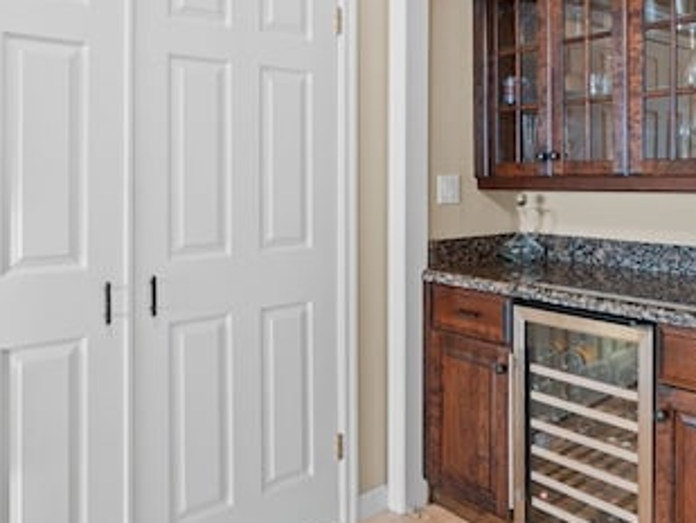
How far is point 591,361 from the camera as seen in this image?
7.31 ft

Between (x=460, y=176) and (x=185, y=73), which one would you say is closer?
(x=185, y=73)

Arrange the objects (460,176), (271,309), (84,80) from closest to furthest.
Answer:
1. (84,80)
2. (271,309)
3. (460,176)

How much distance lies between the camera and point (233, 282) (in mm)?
2413

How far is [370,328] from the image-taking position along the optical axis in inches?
110

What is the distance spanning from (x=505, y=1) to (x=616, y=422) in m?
1.71

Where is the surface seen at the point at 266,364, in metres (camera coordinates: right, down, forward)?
(-0.27, 0.34, 2.53)

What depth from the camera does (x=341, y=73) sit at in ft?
8.45

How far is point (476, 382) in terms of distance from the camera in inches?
102

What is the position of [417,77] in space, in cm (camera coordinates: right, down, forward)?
(28, -72, 269)

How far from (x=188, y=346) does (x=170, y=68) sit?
0.87 m

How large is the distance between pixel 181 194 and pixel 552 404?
4.52ft

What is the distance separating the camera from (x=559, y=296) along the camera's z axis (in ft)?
7.28

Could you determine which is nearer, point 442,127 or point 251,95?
point 251,95

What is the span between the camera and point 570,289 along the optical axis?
2.22 metres

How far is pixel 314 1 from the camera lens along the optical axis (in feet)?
8.14

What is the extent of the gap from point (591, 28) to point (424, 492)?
6.28 feet

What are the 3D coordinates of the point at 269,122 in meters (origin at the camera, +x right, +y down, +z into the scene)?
(-0.26, -0.48, 2.42)

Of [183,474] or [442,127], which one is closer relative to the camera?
[183,474]

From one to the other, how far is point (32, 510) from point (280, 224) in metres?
1.08

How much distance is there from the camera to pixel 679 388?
1925 mm

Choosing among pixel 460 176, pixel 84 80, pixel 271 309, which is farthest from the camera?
pixel 460 176

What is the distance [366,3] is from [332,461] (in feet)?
5.69
